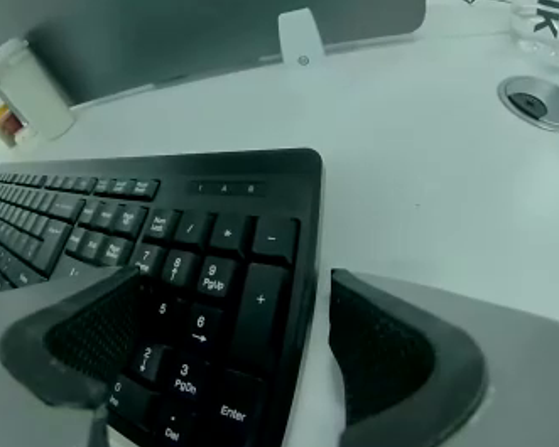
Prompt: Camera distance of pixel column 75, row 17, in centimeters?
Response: Somewhere near 18.7 centimeters.

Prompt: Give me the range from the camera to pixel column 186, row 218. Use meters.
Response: About 0.114 meters.

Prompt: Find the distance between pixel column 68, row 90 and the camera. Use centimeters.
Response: I'd say 30.6 centimeters.

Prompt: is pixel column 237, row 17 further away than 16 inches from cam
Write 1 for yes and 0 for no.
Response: 0

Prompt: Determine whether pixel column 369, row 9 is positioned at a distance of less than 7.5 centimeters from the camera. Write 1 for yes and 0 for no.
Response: 0

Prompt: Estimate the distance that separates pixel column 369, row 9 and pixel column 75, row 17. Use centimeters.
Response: Straight line: 36.1 centimeters.

